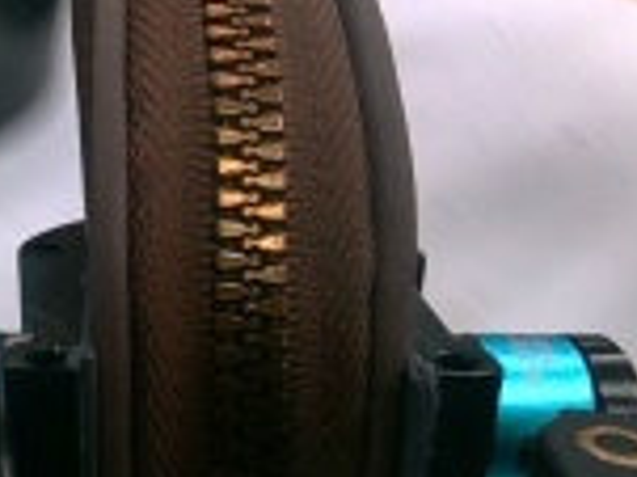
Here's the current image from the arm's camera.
From where this photo was taken, how far away is the case near [238, 187]?
Approx. 0.078 metres
Which one is closer up, the spot at [141, 221] or the spot at [461, 259]?
The spot at [141, 221]
Which is farther out, the spot at [255, 103] or the spot at [10, 120]?
The spot at [10, 120]
